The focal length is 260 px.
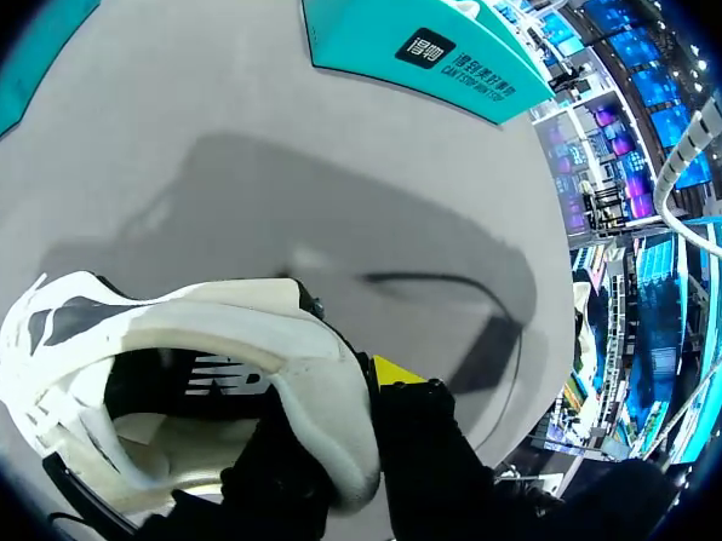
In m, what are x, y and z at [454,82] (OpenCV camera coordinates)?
(0.129, -0.254, 0.264)

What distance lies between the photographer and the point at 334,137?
218 mm

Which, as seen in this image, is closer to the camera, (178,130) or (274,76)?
(178,130)

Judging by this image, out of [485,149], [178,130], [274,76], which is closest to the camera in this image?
[178,130]

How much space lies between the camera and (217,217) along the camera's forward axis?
16.6 centimetres

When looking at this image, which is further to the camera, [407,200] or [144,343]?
[407,200]

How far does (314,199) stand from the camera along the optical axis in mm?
204

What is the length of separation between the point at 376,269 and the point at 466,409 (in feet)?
0.71

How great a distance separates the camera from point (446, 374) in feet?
0.83

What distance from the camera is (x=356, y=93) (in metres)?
0.24

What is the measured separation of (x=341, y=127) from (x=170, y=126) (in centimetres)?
16.2

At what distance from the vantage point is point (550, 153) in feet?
9.87

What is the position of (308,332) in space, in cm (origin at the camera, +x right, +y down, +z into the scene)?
(-1.8, 2.1, 8.3)

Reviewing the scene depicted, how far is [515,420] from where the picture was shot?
32.6cm

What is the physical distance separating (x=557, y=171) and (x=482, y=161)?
420.4 cm

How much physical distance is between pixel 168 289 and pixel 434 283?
237 mm

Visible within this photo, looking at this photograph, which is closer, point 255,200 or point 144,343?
point 144,343

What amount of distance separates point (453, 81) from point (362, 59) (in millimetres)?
133

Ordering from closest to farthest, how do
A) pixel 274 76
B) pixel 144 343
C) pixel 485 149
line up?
pixel 144 343 < pixel 274 76 < pixel 485 149

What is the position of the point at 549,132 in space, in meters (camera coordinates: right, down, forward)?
(3.192, -2.300, 2.986)

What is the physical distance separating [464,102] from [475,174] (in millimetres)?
126

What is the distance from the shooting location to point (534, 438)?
155.7 centimetres

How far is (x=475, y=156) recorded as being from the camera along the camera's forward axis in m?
0.32
